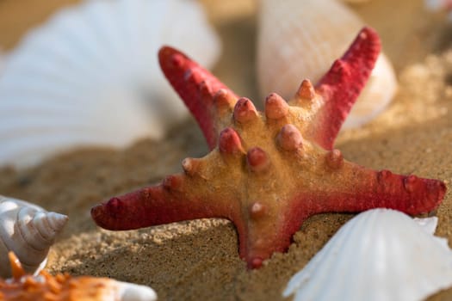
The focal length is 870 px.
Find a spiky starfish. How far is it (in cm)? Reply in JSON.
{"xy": [269, 160], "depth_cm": 20.9}
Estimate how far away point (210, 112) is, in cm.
23.4
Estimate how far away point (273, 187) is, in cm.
21.0
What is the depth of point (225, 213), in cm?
21.6
